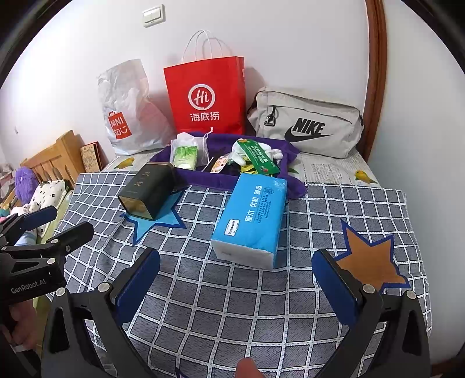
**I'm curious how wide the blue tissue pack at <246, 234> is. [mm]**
Roughly 87 millimetres.

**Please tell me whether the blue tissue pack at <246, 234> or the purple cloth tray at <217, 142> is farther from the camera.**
That would be the purple cloth tray.

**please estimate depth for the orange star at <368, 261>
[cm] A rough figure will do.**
Maybe 23 centimetres.

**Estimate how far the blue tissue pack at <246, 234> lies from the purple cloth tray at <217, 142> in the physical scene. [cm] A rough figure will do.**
Just about 38 centimetres.

